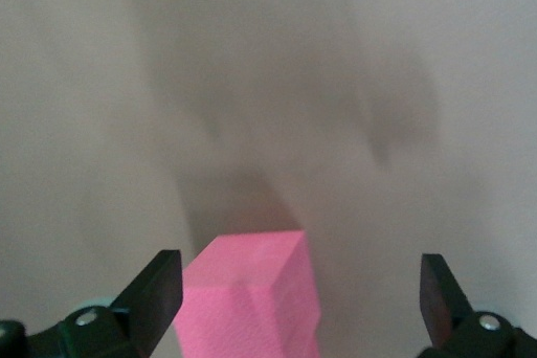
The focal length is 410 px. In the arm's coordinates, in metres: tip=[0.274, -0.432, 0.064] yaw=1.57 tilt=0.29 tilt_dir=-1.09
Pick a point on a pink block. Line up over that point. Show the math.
Pink block: pixel (248, 312)
Going straight down, the gripper lands at: (343, 200)
Error right in the image ≈ -0.032 m
Error up in the image ≈ -0.032 m
Image right, in the arm's axes = (cos(yaw), sin(yaw)) = (cos(1.57), sin(1.57)) = (0.001, 1.000)
Image up, in the arm's axes = (-sin(yaw), cos(yaw)) = (-1.000, 0.001)
Move = error right * image right + error up * image up = -0.032 * (0.001, 1.000) + (-0.032) * (-1.000, 0.001) = (0.032, -0.032) m
New position = tip + move = (0.274, -0.432) + (0.032, -0.032) = (0.306, -0.464) m
Length of the move = sqrt(0.032^2 + (-0.032)^2) = 0.045 m
Lined up to begin with (within 0.02 m)? 0.045 >= 0.02, so no
